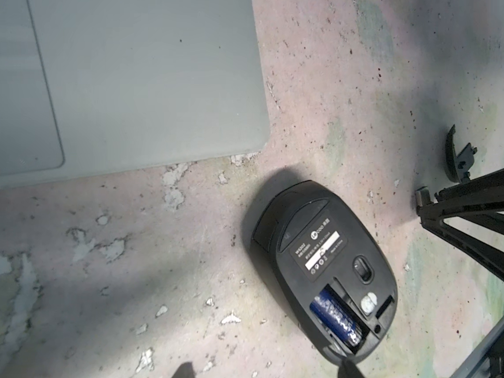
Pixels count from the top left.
**Should the operator aim the camera further left or right to frame the silver-grey laptop in the middle?**
left

**If x-coordinates increased from the right edge toward the left edge, would the silver-grey laptop have a higher x-coordinate than the blue battery located at x=335, y=318?**
yes

